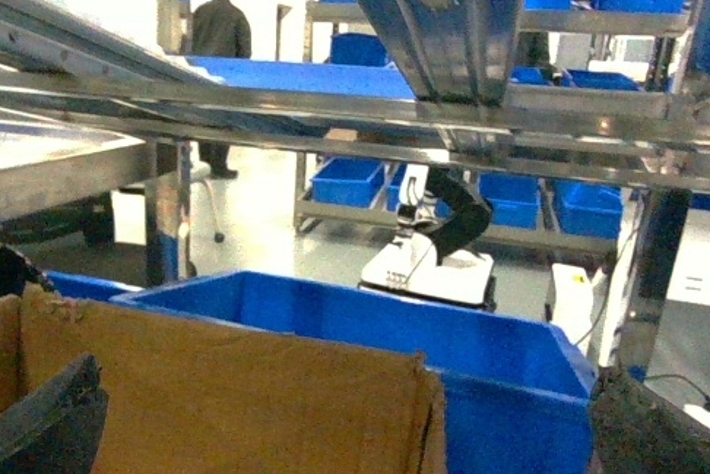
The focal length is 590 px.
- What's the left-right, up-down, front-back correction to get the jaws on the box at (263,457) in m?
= left: 0.032 / down: 0.265 / forward: 0.202
